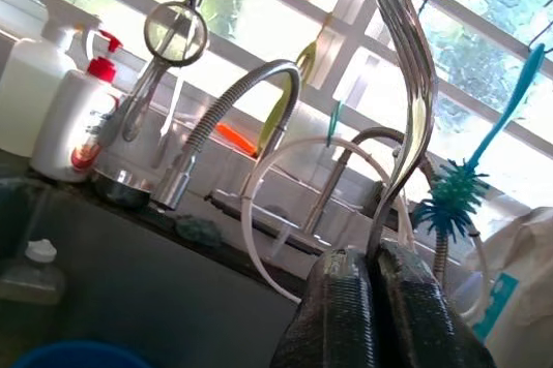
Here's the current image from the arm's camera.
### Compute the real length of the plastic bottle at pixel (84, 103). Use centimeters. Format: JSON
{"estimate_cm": 16.1}

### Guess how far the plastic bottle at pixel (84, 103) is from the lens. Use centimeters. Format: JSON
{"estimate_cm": 49.3}

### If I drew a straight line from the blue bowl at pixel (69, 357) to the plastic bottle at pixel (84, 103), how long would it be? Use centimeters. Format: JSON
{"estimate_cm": 31.4}

